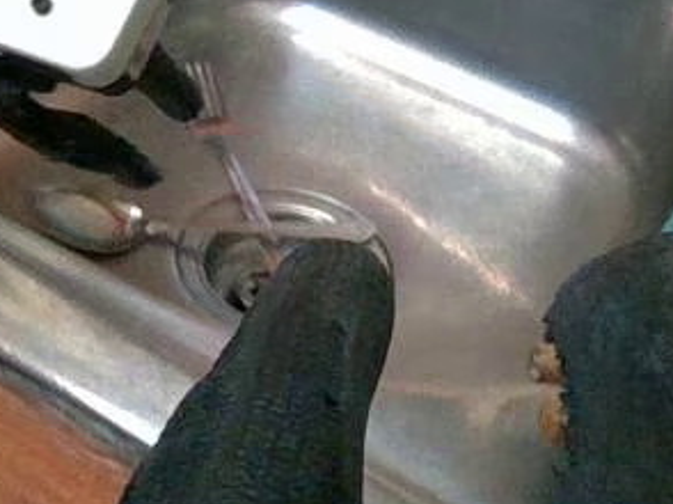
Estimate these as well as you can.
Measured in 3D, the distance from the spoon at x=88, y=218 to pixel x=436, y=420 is 29.2cm.
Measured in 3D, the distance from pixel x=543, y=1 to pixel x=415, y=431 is 36.9cm.
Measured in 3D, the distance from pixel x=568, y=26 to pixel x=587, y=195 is 9.4cm.
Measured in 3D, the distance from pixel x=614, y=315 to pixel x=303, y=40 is 48.7cm.
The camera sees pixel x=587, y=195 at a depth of 48.6cm.
